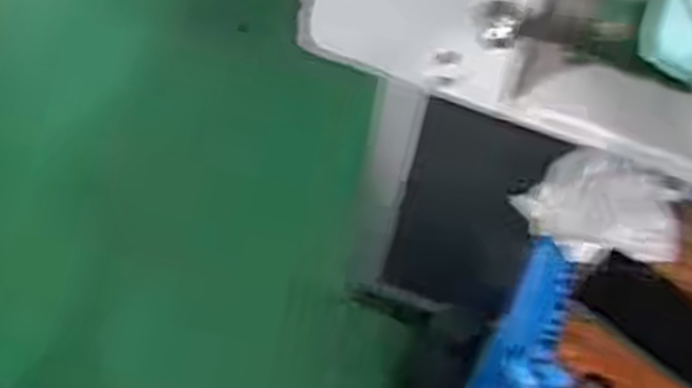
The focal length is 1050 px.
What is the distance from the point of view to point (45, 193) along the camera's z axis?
138.7cm

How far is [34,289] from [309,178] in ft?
1.31

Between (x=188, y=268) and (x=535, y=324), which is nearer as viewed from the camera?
(x=535, y=324)

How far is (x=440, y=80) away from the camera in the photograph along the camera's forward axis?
0.70 meters

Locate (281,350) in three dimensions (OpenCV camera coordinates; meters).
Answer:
(-0.087, 0.212, 1.411)

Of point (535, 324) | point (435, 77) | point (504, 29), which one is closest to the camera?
point (504, 29)

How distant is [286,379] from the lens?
4.593 feet

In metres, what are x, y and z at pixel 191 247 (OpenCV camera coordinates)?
(-0.212, 0.074, 1.429)

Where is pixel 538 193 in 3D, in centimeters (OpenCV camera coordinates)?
(16.9, -0.1, 93.0)

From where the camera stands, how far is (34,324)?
1371mm

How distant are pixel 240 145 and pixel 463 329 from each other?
39.5 cm

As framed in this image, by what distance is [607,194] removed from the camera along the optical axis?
88.0 cm

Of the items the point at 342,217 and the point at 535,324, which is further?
the point at 342,217

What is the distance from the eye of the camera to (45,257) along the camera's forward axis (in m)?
1.39

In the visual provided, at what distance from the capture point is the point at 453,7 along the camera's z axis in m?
0.64

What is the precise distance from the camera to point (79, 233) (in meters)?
1.40

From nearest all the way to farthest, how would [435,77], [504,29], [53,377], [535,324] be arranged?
1. [504,29]
2. [435,77]
3. [535,324]
4. [53,377]

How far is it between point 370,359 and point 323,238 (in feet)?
0.58

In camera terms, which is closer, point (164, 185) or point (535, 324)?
point (535, 324)

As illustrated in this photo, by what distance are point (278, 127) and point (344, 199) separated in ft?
0.45

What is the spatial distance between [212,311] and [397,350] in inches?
10.16

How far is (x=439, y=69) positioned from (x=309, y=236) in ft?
2.50

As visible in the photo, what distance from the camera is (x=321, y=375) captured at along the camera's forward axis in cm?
139.4
